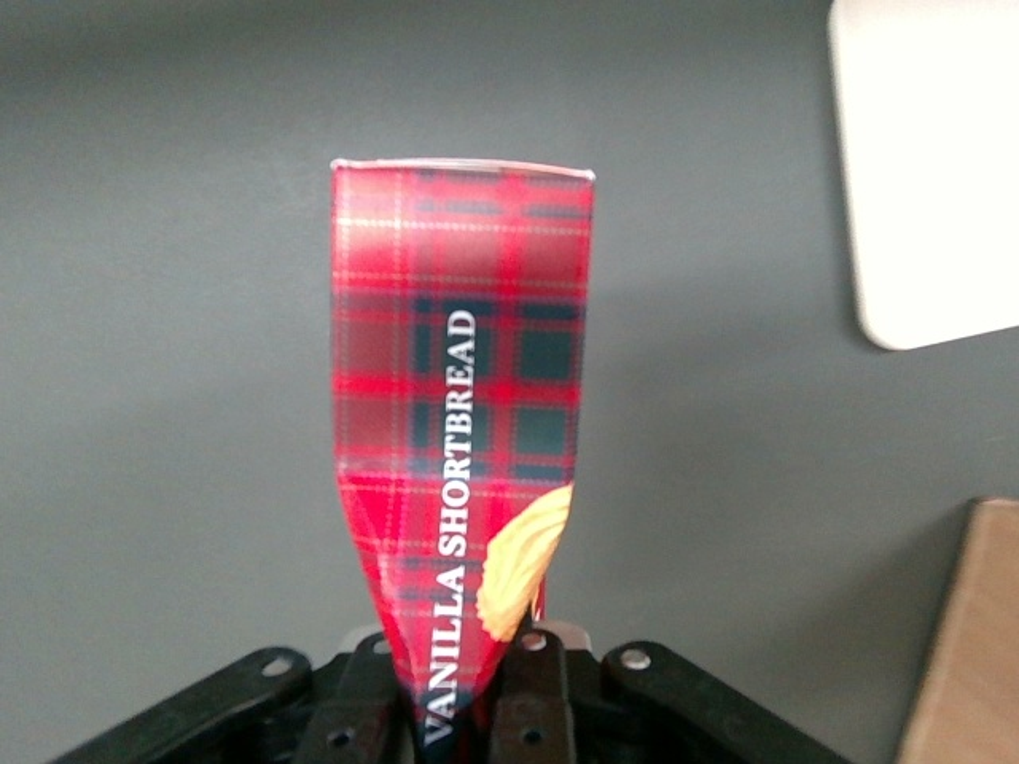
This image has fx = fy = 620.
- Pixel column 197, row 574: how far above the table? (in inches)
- approximately 0 in
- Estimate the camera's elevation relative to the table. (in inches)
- approximately 18 in
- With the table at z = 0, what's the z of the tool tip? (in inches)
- approximately 12 in
